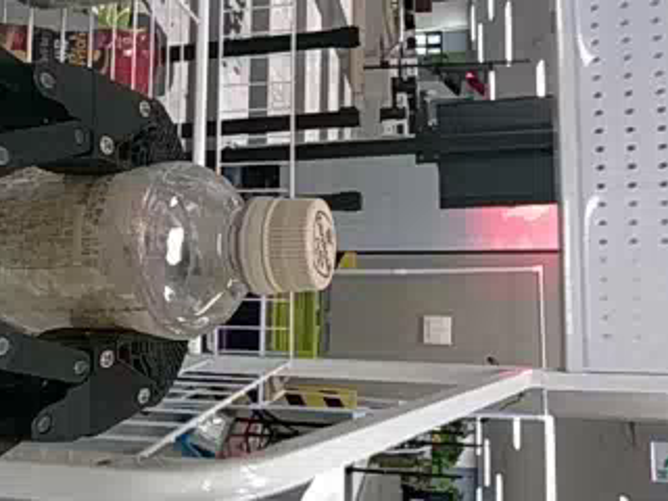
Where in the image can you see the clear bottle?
(174, 245)

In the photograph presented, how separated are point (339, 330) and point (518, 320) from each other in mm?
790

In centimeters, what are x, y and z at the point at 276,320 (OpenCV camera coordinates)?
(-22.5, 27.7, 180.4)

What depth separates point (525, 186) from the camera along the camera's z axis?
4.411 ft

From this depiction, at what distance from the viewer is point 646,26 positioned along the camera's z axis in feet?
1.257

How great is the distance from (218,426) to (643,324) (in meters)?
1.950

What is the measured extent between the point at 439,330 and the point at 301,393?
67.4 cm

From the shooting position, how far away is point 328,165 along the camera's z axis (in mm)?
2237

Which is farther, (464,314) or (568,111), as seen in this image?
(464,314)

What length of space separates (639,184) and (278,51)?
1590mm

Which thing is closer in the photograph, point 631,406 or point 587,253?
point 587,253

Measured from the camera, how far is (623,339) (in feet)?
1.222

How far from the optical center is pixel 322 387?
81.28 inches

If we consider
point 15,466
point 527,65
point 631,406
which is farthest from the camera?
point 527,65

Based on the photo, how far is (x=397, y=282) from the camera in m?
2.051

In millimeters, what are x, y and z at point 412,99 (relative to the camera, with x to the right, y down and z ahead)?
(1491, -2869, 8528)

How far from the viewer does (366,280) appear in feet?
6.847

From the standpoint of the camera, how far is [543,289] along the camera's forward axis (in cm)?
195.4
